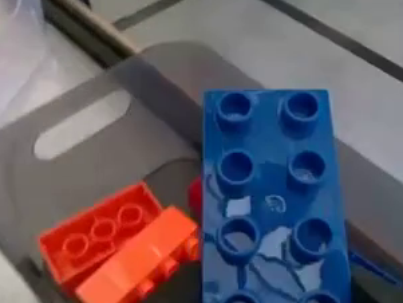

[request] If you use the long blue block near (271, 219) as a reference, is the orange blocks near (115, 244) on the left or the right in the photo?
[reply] left
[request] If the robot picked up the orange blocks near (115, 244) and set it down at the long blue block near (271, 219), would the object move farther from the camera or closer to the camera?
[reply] closer
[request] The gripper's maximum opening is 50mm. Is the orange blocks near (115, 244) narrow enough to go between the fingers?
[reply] yes
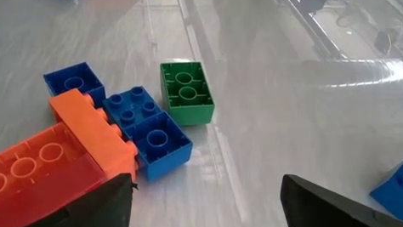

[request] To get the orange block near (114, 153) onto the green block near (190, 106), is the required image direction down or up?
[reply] up
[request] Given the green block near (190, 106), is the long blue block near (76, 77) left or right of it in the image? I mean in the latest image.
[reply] left
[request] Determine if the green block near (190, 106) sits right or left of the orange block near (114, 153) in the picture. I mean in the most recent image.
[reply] right
